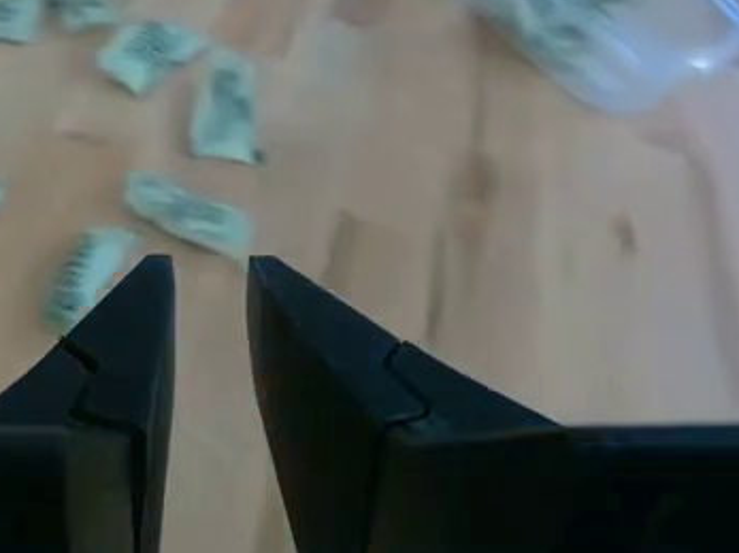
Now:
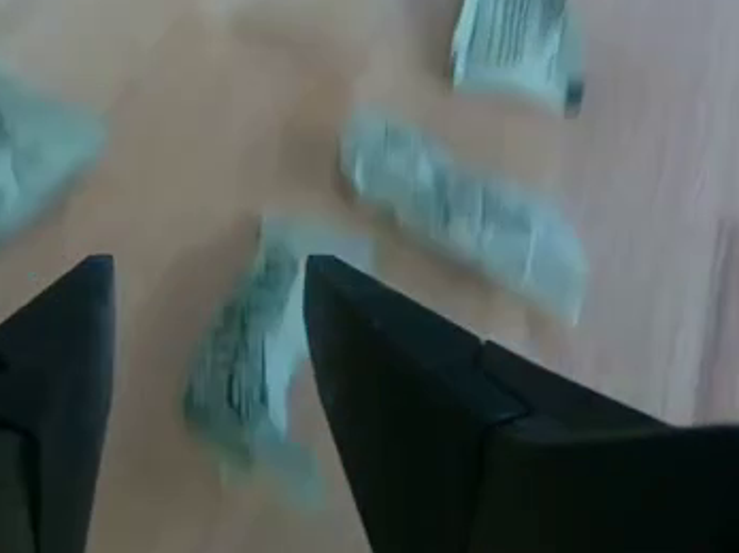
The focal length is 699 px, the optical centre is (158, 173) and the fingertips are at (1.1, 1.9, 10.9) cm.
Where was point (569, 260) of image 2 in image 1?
[244, 235]
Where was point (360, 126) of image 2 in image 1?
[137, 179]
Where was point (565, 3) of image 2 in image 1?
[251, 108]
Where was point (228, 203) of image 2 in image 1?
[66, 221]
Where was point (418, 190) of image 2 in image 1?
[165, 208]
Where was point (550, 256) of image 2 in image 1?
[233, 234]
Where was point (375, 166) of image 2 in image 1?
[143, 198]
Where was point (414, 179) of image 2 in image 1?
[163, 203]
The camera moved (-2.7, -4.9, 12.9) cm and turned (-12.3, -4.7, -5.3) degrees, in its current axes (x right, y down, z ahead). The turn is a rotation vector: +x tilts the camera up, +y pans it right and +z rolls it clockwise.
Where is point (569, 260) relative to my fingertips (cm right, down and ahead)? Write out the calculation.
Same point in image 1: (244, 235)
Lens distortion: small
With the camera's turn undone = (244, 235) rotated by (12.3, 4.7, 5.3) degrees = (304, 95)
Parallax in x = 304 − 569 = -265 px
Pixels from centre = 304 − 158 = 146 px
Depth = (focal length × move right − pixels from centre × move ahead) ÷ parallax = (699 × (-2.7) − 146 × 12.9) ÷ (-265) = (-1887.3 − 1883.4) ÷ (-265) = -3770.7 ÷ (-265) = 14.2 cm
Right of the camera ≈ 8.5 cm
Down from the camera ≈ 1.8 cm
From the fingertips = (right, down, depth) − fingertips = (8.5, 1.8, 14.2) − (1.1, 1.9, 10.9) = (7.4, -0.1, 3.3) cm
Between the fingers? no
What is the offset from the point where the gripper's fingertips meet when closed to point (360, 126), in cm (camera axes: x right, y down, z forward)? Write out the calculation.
Same point in image 1: (137, 179)
Lens distortion: small
With the camera's turn undone = (137, 179) rotated by (12.3, 4.7, 5.3) degrees = (201, 28)
Parallax in x = 201 − 360 = -159 px
Pixels from centre = 201 − 158 = 43 px
Depth = (focal length × move right − pixels from centre × move ahead) ÷ parallax = (699 × (-2.7) − 43 × 12.9) ÷ (-159) = (-1887.3 − 554.7) ÷ (-159) = -2442 ÷ (-159) = 15.4 cm
Right of the camera = (x − centre x) × depth ÷ focal length = (360 − 158) × 15.4 ÷ 699 = 4.5 cm
Down from the camera = (y − centre y) × depth ÷ focal length = (126 − 173) × 15.4 ÷ 699 = -1.0 cm
From the fingertips = (right, down, depth) − fingertips = (4.5, -1.0, 15.4) − (1.1, 1.9, 10.9) = (3.4, -2.9, 4.5) cm
Between the fingers? no
